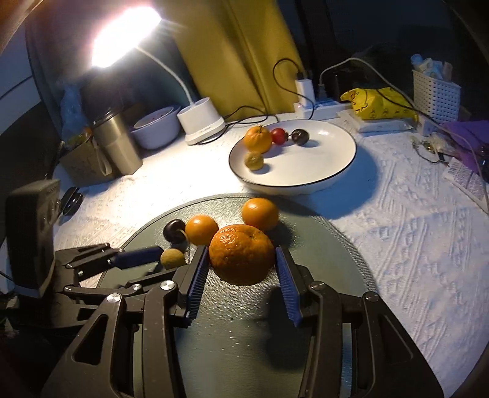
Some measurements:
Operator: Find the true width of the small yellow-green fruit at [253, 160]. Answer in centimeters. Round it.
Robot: 3 cm
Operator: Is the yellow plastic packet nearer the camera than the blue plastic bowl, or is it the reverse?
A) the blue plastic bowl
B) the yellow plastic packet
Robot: B
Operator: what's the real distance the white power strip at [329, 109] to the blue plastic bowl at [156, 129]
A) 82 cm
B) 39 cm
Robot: B
